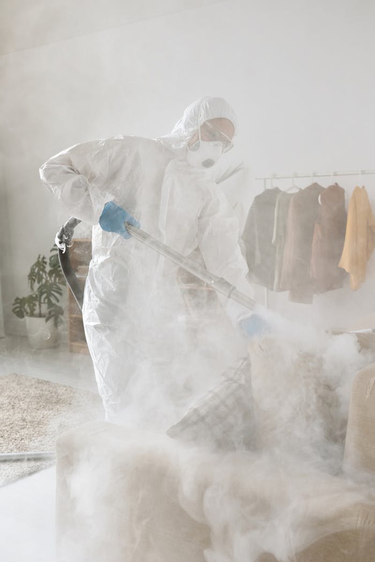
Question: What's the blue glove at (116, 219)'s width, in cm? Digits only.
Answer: 10.5

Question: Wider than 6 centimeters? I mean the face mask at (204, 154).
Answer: Yes.

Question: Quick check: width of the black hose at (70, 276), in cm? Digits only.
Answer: 4.8

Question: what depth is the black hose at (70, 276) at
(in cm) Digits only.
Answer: 312.6

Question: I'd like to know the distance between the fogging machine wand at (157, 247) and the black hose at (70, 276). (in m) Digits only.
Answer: 0.517

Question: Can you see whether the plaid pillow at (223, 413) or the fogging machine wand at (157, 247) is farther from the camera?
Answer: fogging machine wand

